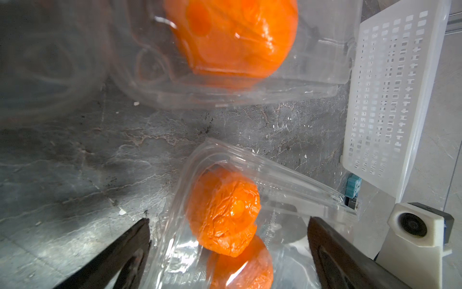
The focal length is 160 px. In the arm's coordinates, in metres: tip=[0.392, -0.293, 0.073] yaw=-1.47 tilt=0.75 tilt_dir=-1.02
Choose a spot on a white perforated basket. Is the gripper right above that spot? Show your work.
White perforated basket: pixel (400, 41)
Going straight down, the gripper lands at: (215, 216)
Offset right in the image ≈ 0.317 m
Offset up in the image ≈ 0.160 m
Image right, in the arm's axes = (cos(yaw), sin(yaw)) = (cos(-1.47), sin(-1.47)) = (0.101, -0.995)
Image up, in the arm's axes = (-sin(yaw), cos(yaw)) = (0.995, 0.101)
Move = offset right · image right + offset up · image up = 0.317 · (0.101, -0.995) + 0.160 · (0.995, 0.101) = (0.191, -0.299) m
Goal = tip + move = (0.392, -0.293) + (0.191, -0.299) = (0.583, -0.592) m
Distance to move = √(0.191² + (-0.299)²) = 0.355 m
Lined up (within 0.02 m)? 0.355 ≥ 0.02, so no
